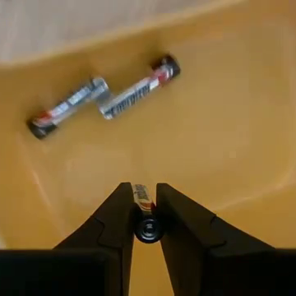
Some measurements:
Prompt: what's the real distance point (150, 232) to point (158, 122)
Response: 9.4 cm

Prompt: farther from camera: point (160, 26) than point (251, 241)? Answer yes or no.
Response: yes

Prompt: Which is nearer to the camera, would you say: point (150, 232) or point (285, 20)?
Response: point (150, 232)

